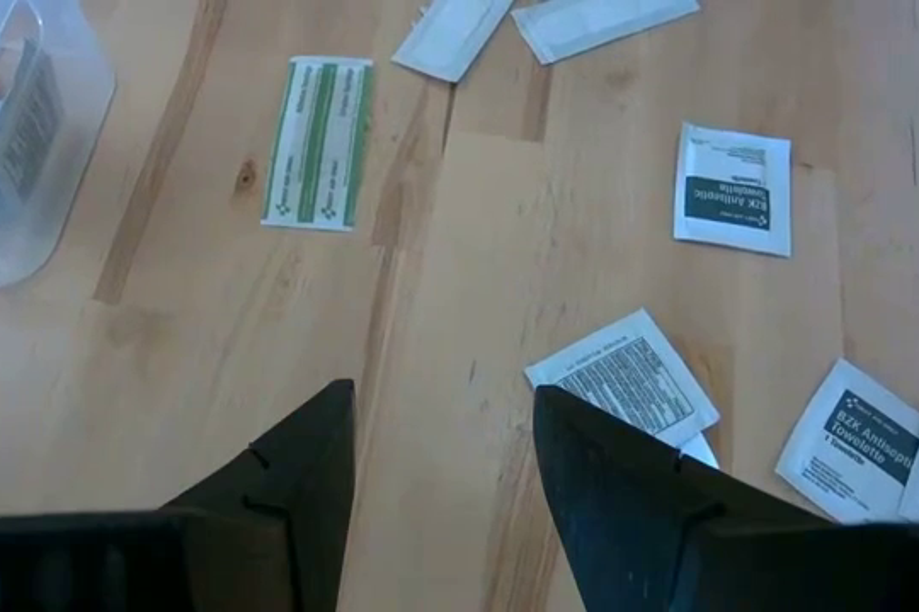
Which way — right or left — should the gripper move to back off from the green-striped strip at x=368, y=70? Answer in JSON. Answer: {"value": "right"}
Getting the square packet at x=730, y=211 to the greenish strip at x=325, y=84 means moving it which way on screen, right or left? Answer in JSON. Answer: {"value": "left"}
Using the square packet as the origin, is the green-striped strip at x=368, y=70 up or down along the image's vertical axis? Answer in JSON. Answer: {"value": "up"}
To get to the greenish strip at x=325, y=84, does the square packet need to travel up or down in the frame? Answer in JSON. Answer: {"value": "up"}
